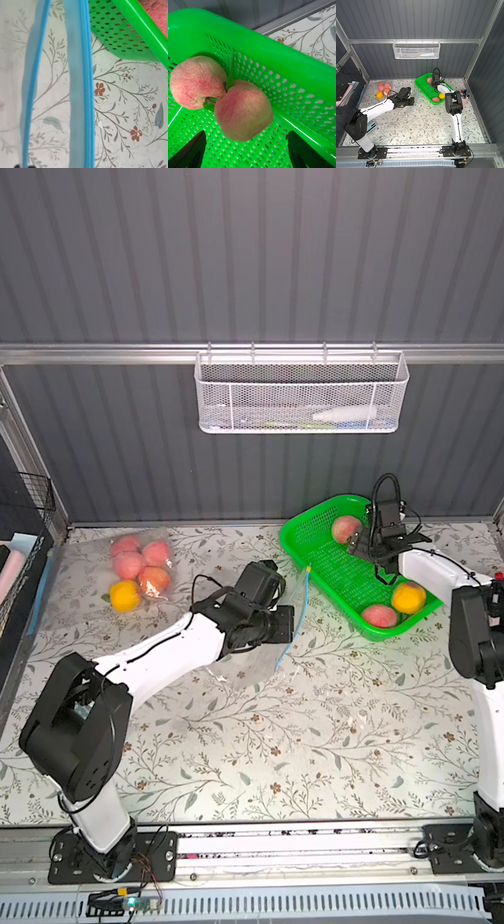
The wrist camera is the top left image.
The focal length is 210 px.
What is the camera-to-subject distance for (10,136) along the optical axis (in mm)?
204

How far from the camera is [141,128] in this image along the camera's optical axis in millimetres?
311

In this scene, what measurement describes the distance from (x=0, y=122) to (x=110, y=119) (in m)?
0.138

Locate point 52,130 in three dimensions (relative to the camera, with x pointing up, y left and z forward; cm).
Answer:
(-4.6, 3.6, 23.3)

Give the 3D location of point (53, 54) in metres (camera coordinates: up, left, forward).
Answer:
(0.031, 0.035, 0.237)

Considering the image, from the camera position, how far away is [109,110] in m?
0.281

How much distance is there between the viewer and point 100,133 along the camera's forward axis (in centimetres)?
27.1

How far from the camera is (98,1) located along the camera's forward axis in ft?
0.674

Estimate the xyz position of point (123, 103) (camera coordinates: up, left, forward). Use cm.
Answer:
(-2.2, -4.5, 29.5)

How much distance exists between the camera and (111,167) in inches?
10.94

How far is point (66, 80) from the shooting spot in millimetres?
247

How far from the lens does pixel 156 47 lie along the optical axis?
0.185 meters

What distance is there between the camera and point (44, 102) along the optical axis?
229 millimetres
